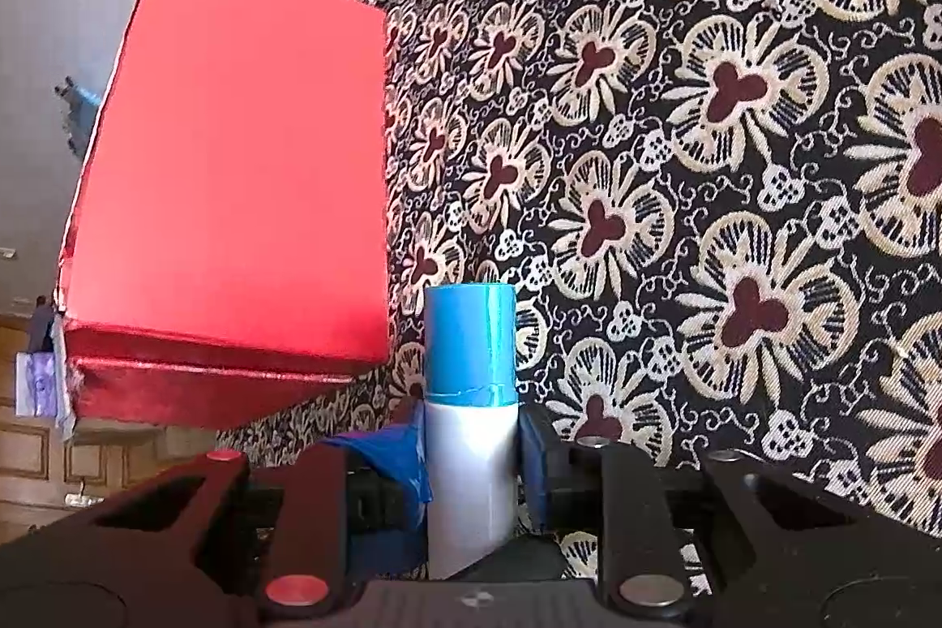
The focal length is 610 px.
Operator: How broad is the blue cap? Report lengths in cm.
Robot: 1.9 cm
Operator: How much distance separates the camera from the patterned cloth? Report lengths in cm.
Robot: 11.9 cm
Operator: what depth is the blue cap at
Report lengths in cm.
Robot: 12.9 cm
